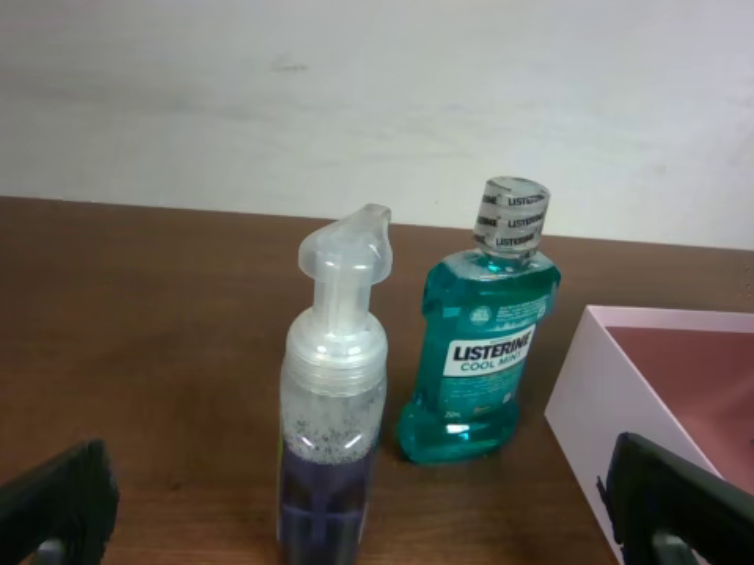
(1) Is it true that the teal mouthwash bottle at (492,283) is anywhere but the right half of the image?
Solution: No.
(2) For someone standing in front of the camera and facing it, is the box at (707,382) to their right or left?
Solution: Left.
